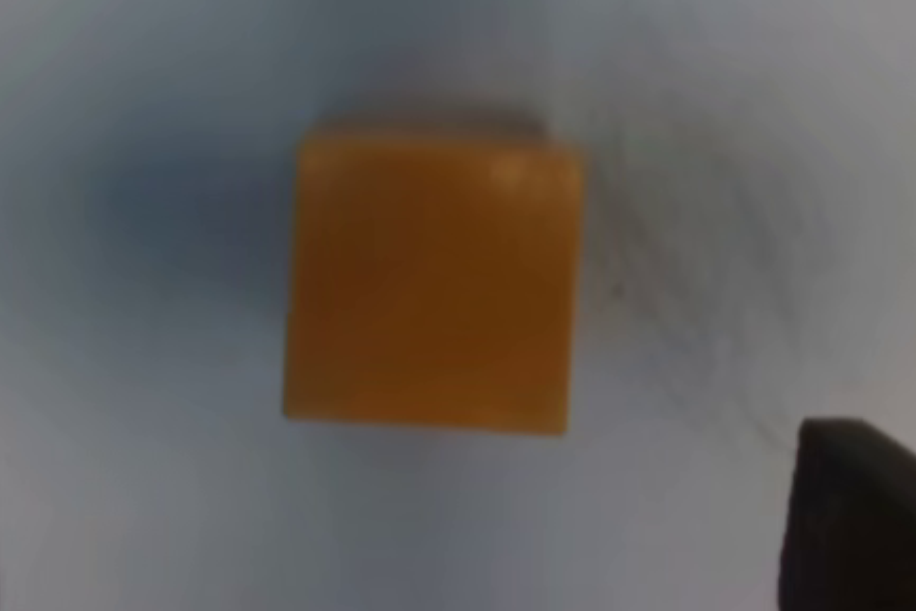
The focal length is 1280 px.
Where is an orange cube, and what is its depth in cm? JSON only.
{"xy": [428, 280], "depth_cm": 19.3}
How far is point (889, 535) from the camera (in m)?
0.101
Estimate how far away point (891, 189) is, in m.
0.225
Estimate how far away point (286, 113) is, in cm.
23.1
